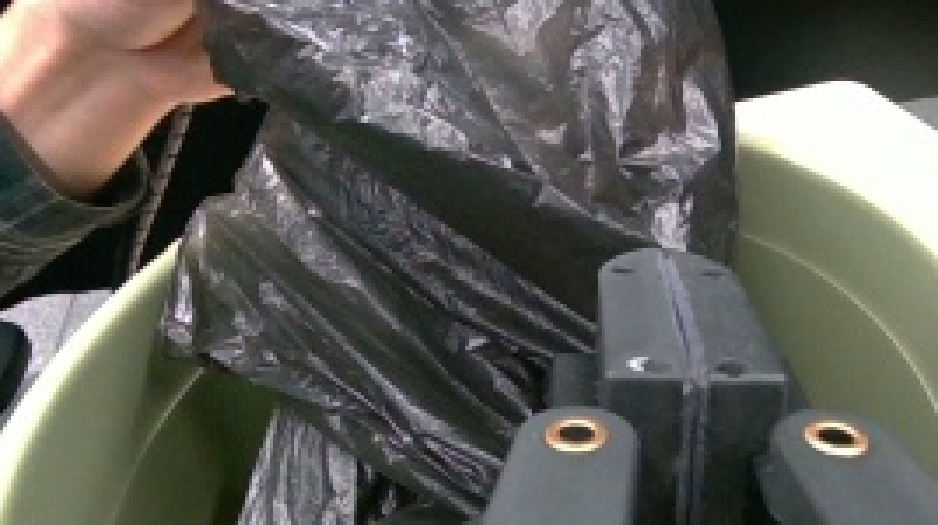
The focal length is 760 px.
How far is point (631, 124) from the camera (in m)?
0.16
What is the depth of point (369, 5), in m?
0.15
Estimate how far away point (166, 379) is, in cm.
19.9
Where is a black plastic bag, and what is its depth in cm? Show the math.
Pixel: (477, 54)
Edge pixels: (168, 303), (734, 172)
Size in pixels = √((734 - 168)² + (303 - 172)²) = 581 px
Real size ≈ 13.0 cm
Distance from the camera = focal length · real size / size in pixels = 760 · 13.0 / 581 = 17.0 cm
